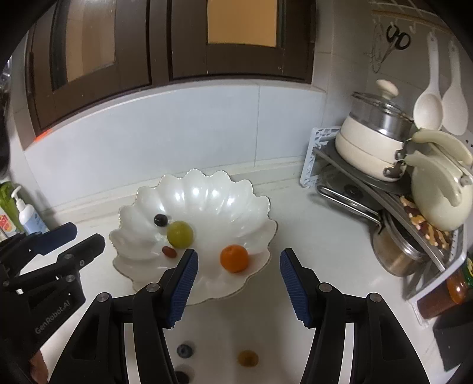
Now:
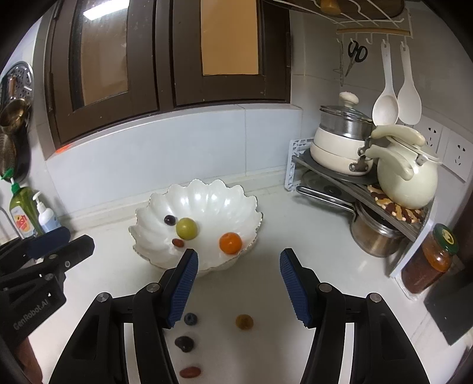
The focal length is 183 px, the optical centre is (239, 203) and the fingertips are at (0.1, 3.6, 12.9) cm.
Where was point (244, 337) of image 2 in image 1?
[246, 373]
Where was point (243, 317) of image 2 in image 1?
[247, 355]
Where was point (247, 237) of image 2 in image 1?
[256, 254]
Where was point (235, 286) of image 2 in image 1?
[238, 313]
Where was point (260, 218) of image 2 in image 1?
[275, 229]
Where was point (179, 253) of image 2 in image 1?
[170, 266]
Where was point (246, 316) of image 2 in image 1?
[251, 353]
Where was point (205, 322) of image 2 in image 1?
[201, 354]
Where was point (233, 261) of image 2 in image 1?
[238, 292]
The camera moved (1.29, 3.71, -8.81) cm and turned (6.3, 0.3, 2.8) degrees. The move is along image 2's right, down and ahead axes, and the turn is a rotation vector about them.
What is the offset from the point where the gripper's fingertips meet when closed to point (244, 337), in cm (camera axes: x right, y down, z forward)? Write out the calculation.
Match in image 1: (246, 373)
Lens distortion: too large to triangulate
Depth by eye ~ 22.8 cm
Right of the camera ~ 0.8 cm
Down from the camera ~ 21.0 cm
Offset = (right, down, depth) - fingertips = (0.8, 21.0, 22.8) - (0.1, 3.6, 12.9) = (0.7, 17.4, 9.9) cm
Would closing now pinch that exact spot? no
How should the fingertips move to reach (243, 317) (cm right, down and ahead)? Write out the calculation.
Match in image 1: (247, 355)
Lens distortion: too large to triangulate
Depth by eye ~ 23.9 cm
Right of the camera ~ 0.7 cm
Down from the camera ~ 17.5 cm
Offset = (right, down, depth) - fingertips = (0.7, 17.5, 23.9) - (0.1, 3.6, 12.9) = (0.6, 13.9, 11.0) cm
Would closing now pinch that exact spot? no
